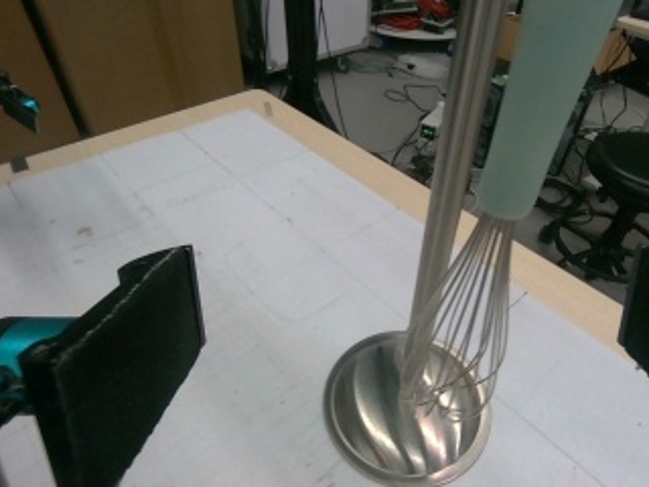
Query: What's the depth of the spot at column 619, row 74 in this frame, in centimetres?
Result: Its depth is about 230.6 centimetres.
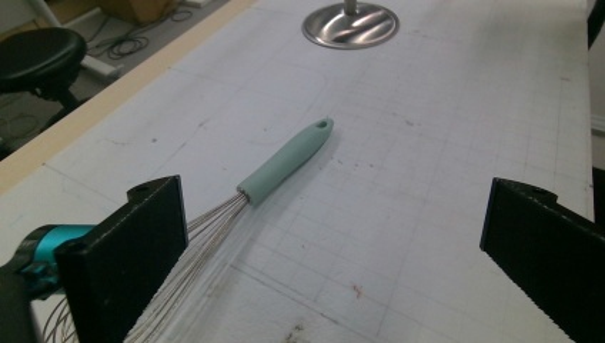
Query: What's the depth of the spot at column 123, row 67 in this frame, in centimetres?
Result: Its depth is about 172.2 centimetres.
